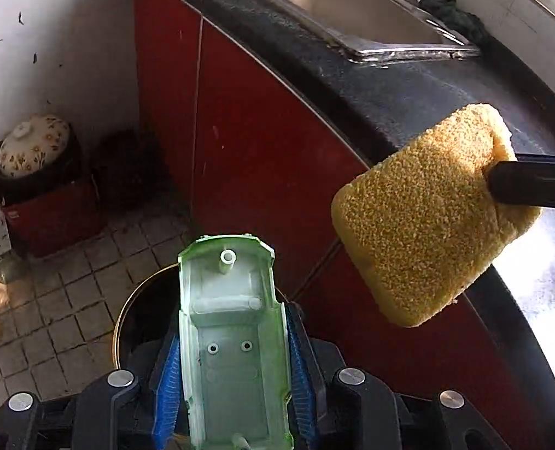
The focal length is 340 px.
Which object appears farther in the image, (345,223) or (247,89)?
(247,89)

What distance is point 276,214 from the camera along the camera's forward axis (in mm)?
539

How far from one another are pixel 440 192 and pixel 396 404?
0.294ft

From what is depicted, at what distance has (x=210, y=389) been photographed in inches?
3.80

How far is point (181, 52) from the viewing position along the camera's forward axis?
0.58m

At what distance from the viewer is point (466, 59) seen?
1.470 ft

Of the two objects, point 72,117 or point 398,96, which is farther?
point 72,117

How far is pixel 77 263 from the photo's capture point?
0.89m

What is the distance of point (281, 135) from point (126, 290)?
0.70 metres

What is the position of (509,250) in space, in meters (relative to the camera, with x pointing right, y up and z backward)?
(0.191, -0.020, -0.227)

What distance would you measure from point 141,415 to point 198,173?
73.6cm

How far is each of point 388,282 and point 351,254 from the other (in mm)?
19

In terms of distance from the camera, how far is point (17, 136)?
65.5 centimetres

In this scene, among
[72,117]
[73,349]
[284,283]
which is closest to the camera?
[284,283]

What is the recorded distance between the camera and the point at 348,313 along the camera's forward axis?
0.47 metres

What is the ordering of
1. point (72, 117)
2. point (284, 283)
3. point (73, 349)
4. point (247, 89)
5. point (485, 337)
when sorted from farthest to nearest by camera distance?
point (72, 117)
point (73, 349)
point (284, 283)
point (247, 89)
point (485, 337)

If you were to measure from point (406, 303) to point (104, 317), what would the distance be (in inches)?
36.06

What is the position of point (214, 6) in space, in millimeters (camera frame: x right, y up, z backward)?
(-70, 275, -352)

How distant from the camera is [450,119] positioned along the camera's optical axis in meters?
0.14

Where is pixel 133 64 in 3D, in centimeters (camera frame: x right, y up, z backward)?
(-41.1, 48.4, -84.7)

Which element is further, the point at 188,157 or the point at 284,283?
the point at 188,157

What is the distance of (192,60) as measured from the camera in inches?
21.81

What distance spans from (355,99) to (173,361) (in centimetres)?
25.9
